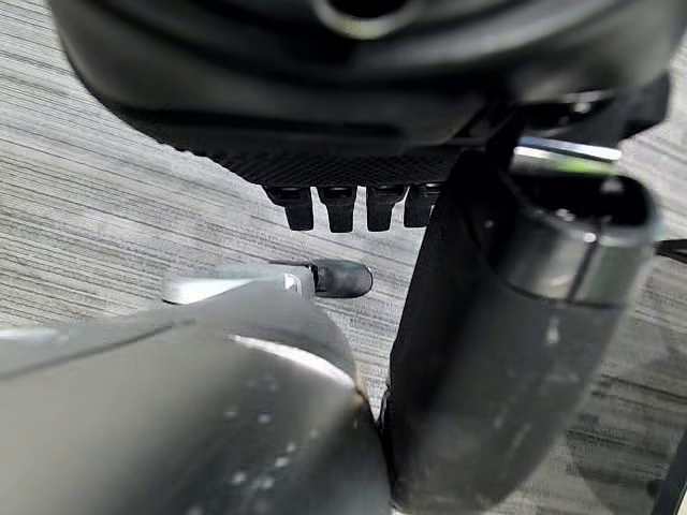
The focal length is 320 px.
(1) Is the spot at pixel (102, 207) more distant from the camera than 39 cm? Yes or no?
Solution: Yes.
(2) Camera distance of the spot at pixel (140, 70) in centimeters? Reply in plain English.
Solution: In camera coordinates, the spot at pixel (140, 70) has a depth of 4.6 cm.
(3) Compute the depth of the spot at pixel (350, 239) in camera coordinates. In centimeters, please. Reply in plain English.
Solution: The spot at pixel (350, 239) has a depth from the camera of 58.2 cm.
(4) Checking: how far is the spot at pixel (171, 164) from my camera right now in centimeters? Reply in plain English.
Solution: The z-distance from the camera to the spot at pixel (171, 164) is 55.3 cm.
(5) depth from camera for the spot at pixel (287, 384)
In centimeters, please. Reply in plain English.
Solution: The spot at pixel (287, 384) is at a depth of 8.0 cm.
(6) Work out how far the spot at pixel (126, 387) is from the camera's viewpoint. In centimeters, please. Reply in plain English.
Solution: From the lens, the spot at pixel (126, 387) is about 7.2 cm away.
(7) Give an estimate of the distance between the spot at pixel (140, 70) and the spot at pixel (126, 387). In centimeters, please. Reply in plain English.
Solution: Measured in 3D, the distance from the spot at pixel (140, 70) to the spot at pixel (126, 387) is 6.4 cm.
